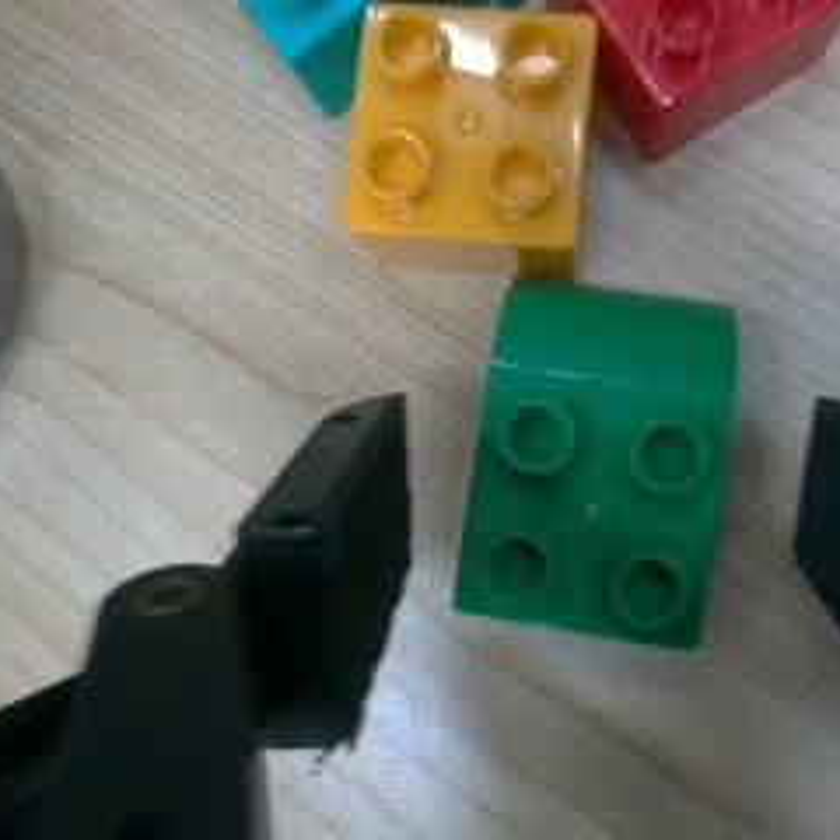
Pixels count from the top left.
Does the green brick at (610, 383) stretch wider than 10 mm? yes
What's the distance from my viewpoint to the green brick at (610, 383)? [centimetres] 9.7 cm
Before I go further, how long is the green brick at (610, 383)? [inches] 1.8 in
